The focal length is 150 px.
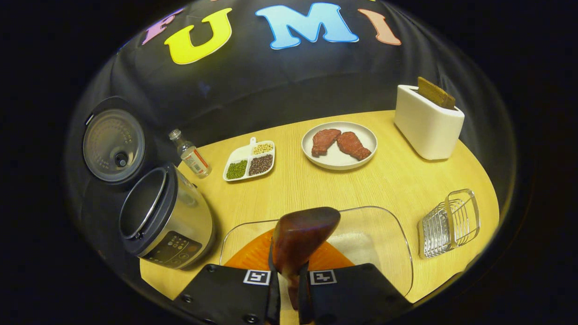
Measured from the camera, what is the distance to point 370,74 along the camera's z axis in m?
0.467

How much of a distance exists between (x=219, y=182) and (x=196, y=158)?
113mm

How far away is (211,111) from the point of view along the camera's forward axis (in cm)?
54.4

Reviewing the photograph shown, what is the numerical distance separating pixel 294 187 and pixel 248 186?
0.393 ft

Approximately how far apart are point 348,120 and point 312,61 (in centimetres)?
29.5

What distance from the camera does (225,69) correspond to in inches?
16.95

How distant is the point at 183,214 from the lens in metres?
0.174

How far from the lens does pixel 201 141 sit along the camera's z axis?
614 mm

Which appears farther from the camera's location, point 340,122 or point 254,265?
point 340,122

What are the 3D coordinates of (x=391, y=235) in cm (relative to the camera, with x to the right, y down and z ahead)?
(17.7, 14.0, 18.2)

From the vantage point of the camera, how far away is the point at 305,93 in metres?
0.532

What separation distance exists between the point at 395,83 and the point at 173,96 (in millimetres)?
1028

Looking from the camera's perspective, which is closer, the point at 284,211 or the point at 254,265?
the point at 254,265

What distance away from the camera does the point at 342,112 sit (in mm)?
586

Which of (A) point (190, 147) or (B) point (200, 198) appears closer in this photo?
(B) point (200, 198)

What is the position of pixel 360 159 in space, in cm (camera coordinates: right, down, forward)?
(16.9, -0.8, 32.7)

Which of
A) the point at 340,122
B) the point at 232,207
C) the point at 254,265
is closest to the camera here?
the point at 254,265

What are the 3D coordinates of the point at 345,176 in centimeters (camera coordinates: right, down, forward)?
(12.6, 3.4, 31.6)

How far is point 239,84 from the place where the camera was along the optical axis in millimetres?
483

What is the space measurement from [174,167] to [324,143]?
14.57 inches

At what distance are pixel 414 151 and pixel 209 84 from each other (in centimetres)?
75.5

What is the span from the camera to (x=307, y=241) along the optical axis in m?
0.064

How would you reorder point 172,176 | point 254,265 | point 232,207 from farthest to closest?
point 232,207 > point 172,176 > point 254,265
